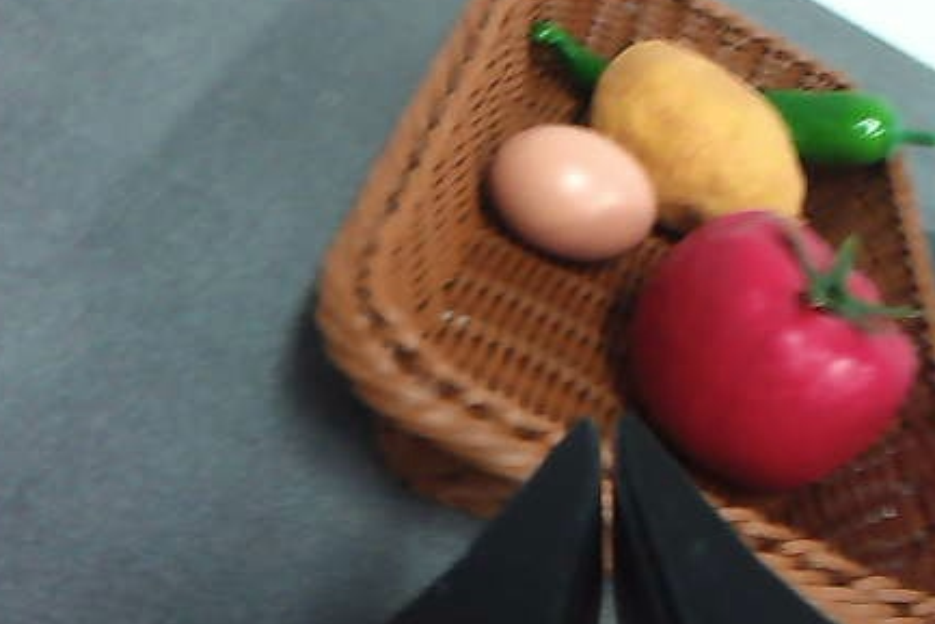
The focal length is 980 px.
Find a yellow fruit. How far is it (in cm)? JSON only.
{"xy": [713, 145], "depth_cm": 35.5}
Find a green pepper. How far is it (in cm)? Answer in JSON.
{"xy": [847, 128], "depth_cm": 41.3}
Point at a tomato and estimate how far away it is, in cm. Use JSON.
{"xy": [771, 361], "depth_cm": 26.5}
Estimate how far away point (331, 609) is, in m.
0.225
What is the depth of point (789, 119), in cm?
42.1
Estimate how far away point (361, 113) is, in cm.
36.2
